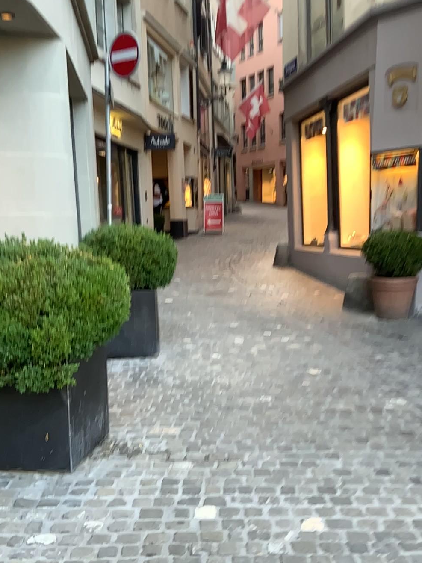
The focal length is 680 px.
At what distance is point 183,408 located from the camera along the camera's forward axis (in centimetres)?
442

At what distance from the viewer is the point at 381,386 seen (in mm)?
4872

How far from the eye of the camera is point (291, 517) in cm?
280

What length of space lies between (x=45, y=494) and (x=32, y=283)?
38.2 inches

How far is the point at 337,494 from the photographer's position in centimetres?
303

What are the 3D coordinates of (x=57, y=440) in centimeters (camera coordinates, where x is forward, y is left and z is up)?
(333, 75, -78)

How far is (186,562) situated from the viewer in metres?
2.46

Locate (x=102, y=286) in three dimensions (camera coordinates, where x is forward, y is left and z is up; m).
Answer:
(3.39, 0.53, -0.03)

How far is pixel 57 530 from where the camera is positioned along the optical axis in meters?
2.72

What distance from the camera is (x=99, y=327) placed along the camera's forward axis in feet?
10.9

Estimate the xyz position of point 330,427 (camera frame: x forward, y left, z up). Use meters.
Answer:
(3.98, -0.71, -0.87)

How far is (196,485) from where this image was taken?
3.17 metres

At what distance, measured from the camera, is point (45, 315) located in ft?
10.4
